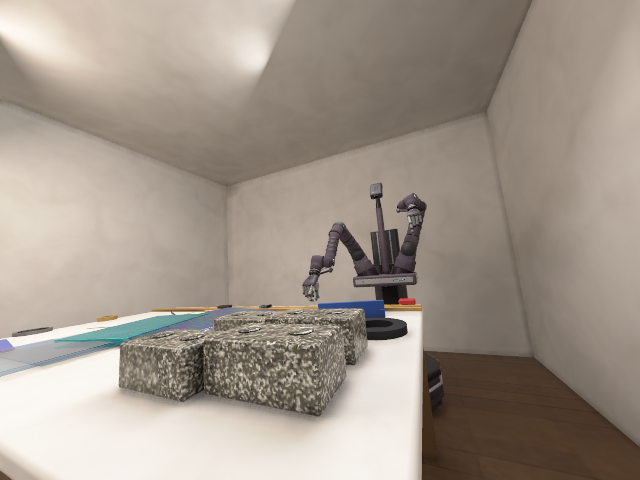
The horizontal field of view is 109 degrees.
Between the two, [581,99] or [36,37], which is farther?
[36,37]

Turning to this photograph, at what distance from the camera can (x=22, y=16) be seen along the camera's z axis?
1.348m

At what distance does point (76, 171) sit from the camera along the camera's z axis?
2277mm

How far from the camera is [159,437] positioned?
1.126 ft

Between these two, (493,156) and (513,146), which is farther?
(493,156)

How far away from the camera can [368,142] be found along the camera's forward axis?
299.6cm

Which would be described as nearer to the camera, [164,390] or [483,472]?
[164,390]

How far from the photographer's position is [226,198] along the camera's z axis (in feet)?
13.269

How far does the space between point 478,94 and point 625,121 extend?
1644 mm

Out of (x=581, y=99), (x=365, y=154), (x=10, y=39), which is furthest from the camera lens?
(x=365, y=154)

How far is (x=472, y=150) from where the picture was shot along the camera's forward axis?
2.560 meters

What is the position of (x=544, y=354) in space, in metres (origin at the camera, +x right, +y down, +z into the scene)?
(1.932, 0.986, 1.977)

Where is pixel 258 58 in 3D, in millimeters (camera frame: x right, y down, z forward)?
(-461, -1361, 1723)

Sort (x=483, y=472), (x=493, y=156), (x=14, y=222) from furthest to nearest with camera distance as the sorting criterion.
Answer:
(x=493, y=156) > (x=14, y=222) > (x=483, y=472)

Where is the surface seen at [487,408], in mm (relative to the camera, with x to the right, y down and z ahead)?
(1092, 1099, 1497)

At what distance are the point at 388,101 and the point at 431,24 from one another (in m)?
0.717

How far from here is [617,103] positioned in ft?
3.249

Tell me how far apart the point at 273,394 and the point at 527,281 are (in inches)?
103.58

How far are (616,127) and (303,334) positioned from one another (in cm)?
160.3

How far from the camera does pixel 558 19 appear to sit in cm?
126.9

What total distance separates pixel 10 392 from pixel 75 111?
8.680ft

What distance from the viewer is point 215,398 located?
44.3 centimetres

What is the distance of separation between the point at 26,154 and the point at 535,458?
161.50 inches
